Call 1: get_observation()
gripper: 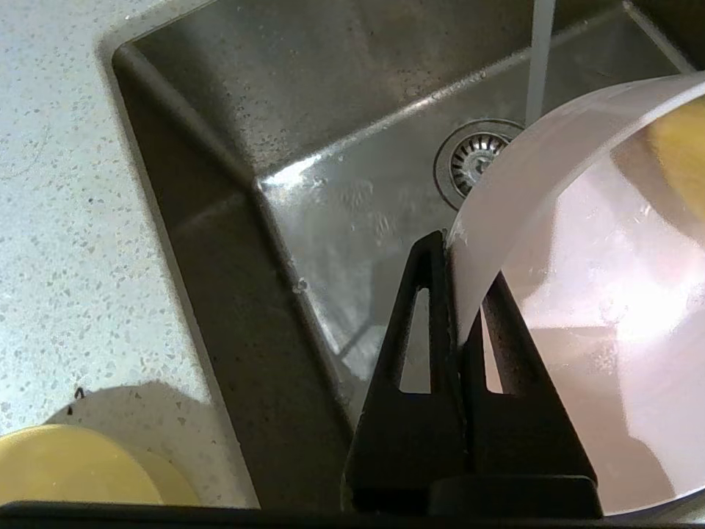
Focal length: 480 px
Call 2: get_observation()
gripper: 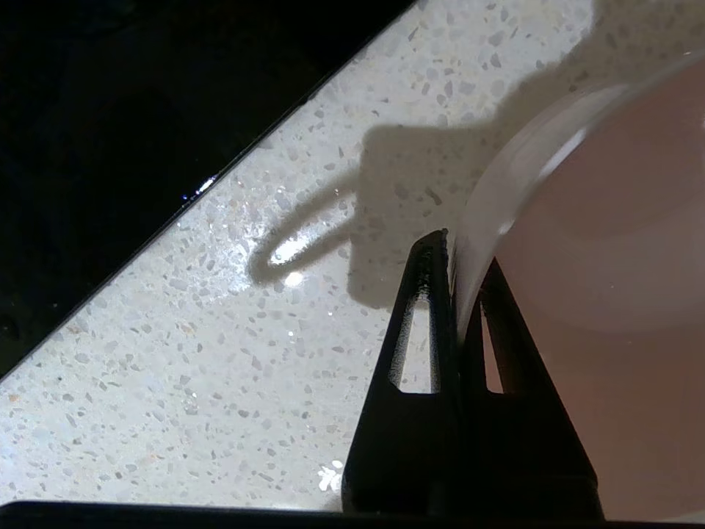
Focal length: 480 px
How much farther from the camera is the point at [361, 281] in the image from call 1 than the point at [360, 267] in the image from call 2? 332 mm
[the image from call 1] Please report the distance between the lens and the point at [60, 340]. ~270 mm
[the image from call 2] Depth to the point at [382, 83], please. ~140 mm
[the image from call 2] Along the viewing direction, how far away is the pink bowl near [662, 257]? ~152 mm
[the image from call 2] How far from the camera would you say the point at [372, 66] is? ~139 mm
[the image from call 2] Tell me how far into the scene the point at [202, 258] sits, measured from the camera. ~164 mm
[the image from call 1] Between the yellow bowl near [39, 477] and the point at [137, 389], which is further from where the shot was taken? The point at [137, 389]
